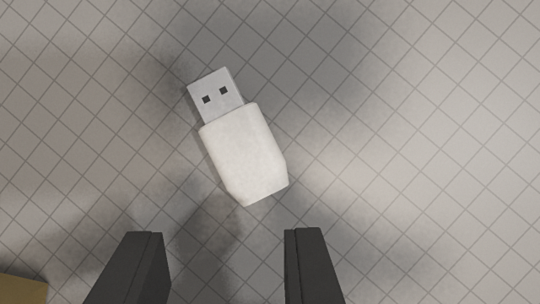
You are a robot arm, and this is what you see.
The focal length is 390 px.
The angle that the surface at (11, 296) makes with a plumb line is 0°.
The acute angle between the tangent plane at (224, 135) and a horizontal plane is 0°.
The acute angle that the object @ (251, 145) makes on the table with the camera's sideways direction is 63°.
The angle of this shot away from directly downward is 5°.
